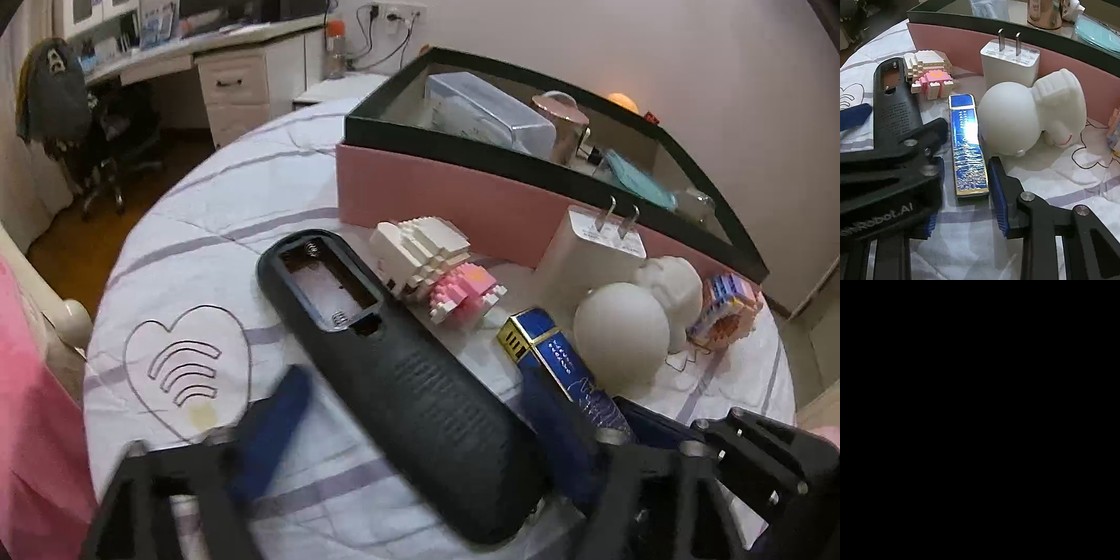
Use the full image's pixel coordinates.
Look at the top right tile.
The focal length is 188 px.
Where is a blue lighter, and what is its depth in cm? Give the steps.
Pixel: (967, 141)
Edges: (951, 147), (979, 144)
Span in pixels = √((979 - 951)² + (147 - 144)²) = 28 px
Actual span ≈ 1.8 cm
Distance = focal length · actual span / span in pixels = 188 · 1.8 / 28 = 12.1 cm
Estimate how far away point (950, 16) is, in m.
0.145
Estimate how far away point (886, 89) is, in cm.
16.2
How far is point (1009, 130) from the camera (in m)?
0.101
